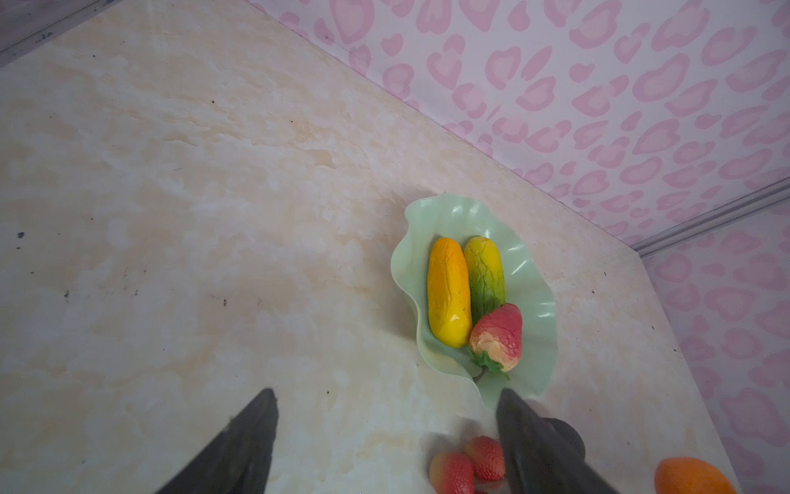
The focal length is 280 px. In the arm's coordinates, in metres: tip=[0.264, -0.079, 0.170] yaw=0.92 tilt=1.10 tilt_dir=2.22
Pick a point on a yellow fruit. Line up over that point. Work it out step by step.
Yellow fruit: at (448, 275)
Spot straight below the gripper: (283, 424)
Error right in the picture ≈ 0.144 m
Error up in the picture ≈ 0.132 m
Picture right, in the arm's axes = (cos(yaw), sin(yaw)) = (cos(0.92), sin(0.92)) = (0.606, 0.796)
Picture up, in the arm's axes = (-sin(yaw), cos(yaw)) = (-0.796, 0.606)
Move = error right · picture right + error up · picture up = 0.144 · (0.606, 0.796) + 0.132 · (-0.796, 0.606) = (-0.018, 0.195) m
Target = tip + move = (0.264, -0.079) + (-0.018, 0.195) = (0.246, 0.116) m
Distance to move = √((-0.018)² + 0.195²) = 0.196 m
Lined up to begin with (within 0.02 m)? 0.196 ≥ 0.02, so no
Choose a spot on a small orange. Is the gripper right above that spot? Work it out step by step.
Small orange: at (684, 476)
Spot straight below the gripper: (283, 424)
Error right in the picture ≈ 0.309 m
Error up in the picture ≈ -0.036 m
Picture right, in the arm's axes = (cos(yaw), sin(yaw)) = (cos(0.92), sin(0.92)) = (0.606, 0.796)
Picture up, in the arm's axes = (-sin(yaw), cos(yaw)) = (-0.796, 0.606)
Move = error right · picture right + error up · picture up = 0.309 · (0.606, 0.796) + (-0.036) · (-0.796, 0.606) = (0.216, 0.224) m
Target = tip + move = (0.264, -0.079) + (0.216, 0.224) = (0.480, 0.145) m
Distance to move = √(0.216² + 0.224²) = 0.311 m
Lined up (within 0.02 m)? 0.311 ≥ 0.02, so no
